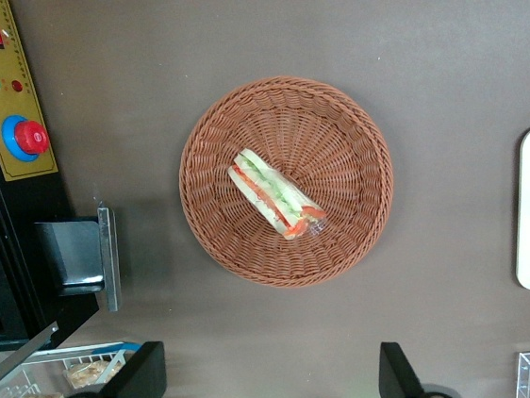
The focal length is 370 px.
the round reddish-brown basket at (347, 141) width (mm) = 291
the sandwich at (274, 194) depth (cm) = 46
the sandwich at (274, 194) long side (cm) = 16
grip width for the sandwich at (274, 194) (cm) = 5
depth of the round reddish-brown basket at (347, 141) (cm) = 52
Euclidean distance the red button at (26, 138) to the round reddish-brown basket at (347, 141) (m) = 0.42
